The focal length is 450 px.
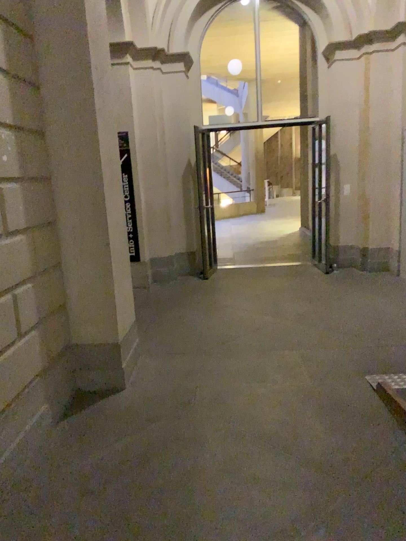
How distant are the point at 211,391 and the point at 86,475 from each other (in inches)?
42.1

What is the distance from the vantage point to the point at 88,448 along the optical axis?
248 centimetres

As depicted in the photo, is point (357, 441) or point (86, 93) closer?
point (357, 441)

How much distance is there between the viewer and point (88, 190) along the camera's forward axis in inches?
118

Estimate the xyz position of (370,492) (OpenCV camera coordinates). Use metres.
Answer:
(0.76, 1.03, 2.02)

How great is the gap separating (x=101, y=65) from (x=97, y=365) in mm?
2107

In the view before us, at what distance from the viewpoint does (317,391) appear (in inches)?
117

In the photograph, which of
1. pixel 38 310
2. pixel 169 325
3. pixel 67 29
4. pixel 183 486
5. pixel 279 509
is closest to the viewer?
pixel 279 509

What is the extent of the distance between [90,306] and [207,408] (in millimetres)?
1059

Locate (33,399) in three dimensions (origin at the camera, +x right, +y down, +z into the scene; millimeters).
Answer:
(-953, 764, 2541)

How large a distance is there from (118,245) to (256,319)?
1880 millimetres

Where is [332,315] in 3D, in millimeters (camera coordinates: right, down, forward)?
(1297, 503, 4480)

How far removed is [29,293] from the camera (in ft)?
8.28

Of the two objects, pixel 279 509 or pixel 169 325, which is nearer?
pixel 279 509

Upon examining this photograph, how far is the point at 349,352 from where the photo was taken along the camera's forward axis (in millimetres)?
3541

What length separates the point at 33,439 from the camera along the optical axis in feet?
8.38

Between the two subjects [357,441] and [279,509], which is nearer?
[279,509]

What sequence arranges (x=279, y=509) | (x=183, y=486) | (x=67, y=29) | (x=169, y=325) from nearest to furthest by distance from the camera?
(x=279, y=509), (x=183, y=486), (x=67, y=29), (x=169, y=325)

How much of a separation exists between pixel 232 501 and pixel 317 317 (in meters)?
2.70

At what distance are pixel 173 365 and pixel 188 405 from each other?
69 cm

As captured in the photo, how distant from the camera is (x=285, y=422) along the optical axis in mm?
2615

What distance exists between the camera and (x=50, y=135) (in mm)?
2906

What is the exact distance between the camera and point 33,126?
261 centimetres
